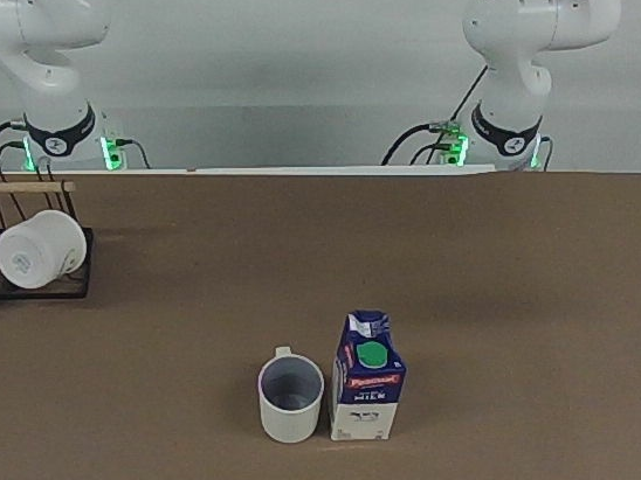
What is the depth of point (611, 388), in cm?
100.6
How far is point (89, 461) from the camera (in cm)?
93.0
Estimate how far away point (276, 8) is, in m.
1.67
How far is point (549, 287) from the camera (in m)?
1.11
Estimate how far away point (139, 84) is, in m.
1.82
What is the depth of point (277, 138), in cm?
198.7
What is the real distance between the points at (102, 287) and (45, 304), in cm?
8.7
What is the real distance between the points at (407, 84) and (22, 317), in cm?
121.8
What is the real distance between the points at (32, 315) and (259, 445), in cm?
40.1
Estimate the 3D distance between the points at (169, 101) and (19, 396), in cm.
110.0
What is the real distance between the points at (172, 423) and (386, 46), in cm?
120.1
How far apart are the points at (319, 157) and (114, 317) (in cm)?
113.1
